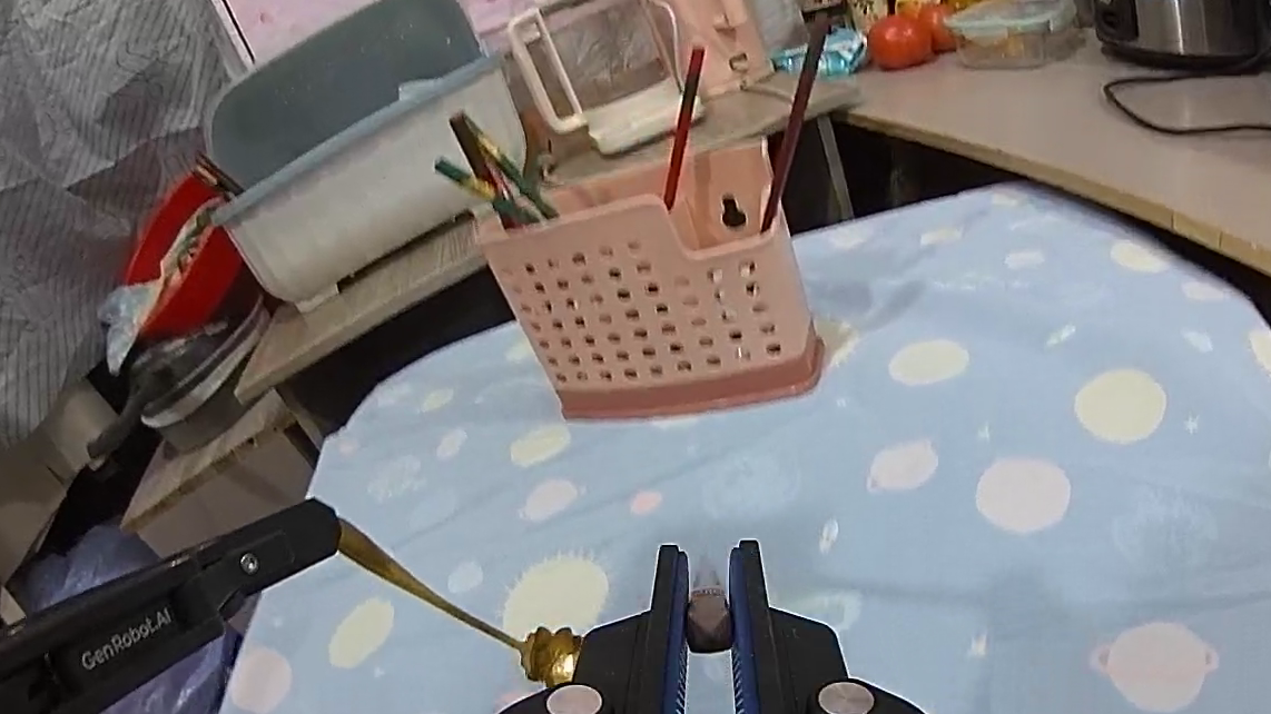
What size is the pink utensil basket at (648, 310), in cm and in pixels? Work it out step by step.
True size ≈ 16.2 cm
Edge pixels: (615, 172), (684, 412)
Apparent size = sqrt((684 - 615)^2 + (412 - 172)^2) = 250 px
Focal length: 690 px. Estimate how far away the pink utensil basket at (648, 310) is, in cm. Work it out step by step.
Distance = focal length * true size / apparent size = 690 * 16.2 / 250 = 44.7 cm
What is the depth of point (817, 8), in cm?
102.6
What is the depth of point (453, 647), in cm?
34.2
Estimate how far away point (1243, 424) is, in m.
0.279
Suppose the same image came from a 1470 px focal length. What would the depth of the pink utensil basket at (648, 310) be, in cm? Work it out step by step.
Distance = focal length * true size / apparent size = 1470 * 16.2 / 250 = 95.3 cm
